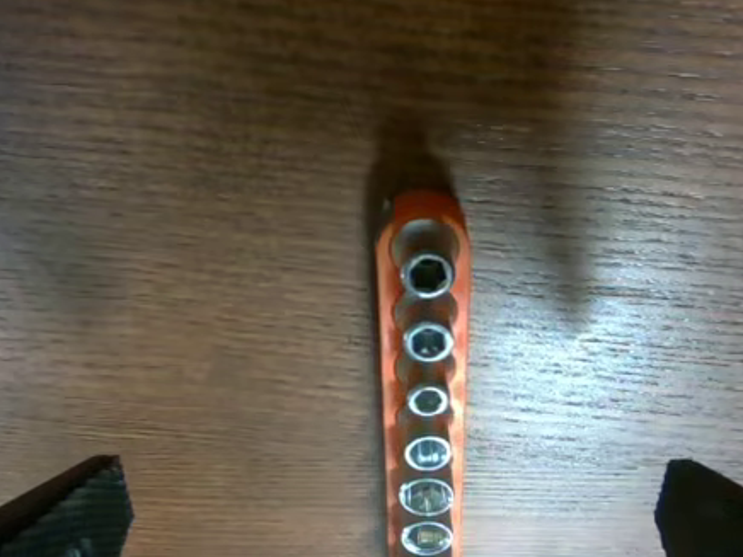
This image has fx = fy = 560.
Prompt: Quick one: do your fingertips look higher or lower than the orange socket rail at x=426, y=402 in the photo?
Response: lower

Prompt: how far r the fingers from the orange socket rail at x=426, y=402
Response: 1.6 centimeters

